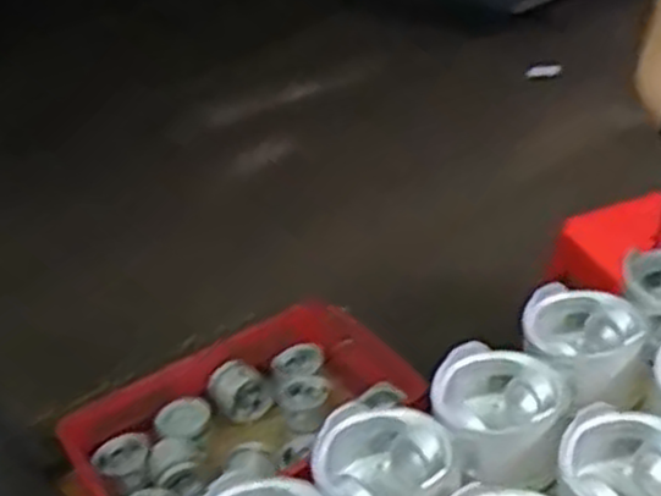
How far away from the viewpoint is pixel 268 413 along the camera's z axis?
196.1cm

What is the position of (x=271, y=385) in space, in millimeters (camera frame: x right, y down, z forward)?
(-118, 280, 1951)

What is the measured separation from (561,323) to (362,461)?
0.767 feet

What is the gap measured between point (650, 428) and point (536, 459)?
8.5cm

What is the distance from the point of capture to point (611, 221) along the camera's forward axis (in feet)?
6.540

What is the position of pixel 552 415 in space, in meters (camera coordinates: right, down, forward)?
(0.163, 0.123, 0.689)

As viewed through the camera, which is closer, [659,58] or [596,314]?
[596,314]

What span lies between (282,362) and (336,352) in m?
0.173

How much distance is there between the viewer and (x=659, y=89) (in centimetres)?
105.3

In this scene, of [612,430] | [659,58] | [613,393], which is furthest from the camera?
[659,58]

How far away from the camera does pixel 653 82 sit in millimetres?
1058

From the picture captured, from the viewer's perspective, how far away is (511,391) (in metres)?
0.754

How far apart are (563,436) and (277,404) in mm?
1348

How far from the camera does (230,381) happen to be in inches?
75.62

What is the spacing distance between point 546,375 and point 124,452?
1238mm

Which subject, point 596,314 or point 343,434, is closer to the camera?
point 343,434

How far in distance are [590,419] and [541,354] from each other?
9.7cm

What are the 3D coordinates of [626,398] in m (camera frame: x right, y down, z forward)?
(0.242, 0.124, 0.768)

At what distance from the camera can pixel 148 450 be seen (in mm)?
1810

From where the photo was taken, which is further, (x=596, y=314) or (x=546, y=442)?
(x=596, y=314)

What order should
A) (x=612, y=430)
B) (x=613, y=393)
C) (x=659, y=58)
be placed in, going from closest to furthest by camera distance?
(x=612, y=430)
(x=613, y=393)
(x=659, y=58)

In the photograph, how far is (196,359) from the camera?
1995mm

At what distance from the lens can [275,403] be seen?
6.453 feet
